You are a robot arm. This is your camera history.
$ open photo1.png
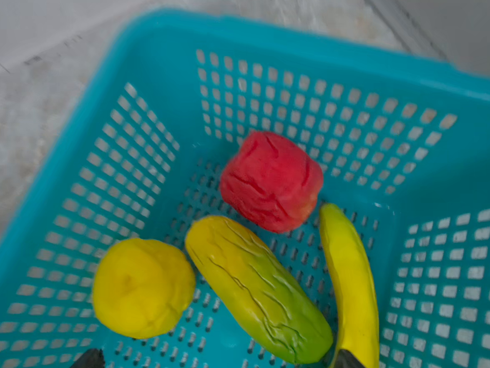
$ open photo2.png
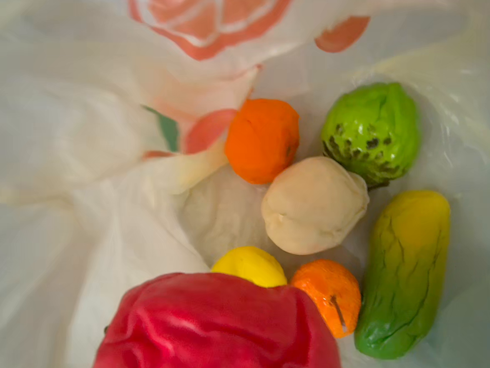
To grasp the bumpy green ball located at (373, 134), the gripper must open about 7 cm.
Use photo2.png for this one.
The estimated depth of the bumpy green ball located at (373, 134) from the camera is 20 cm.
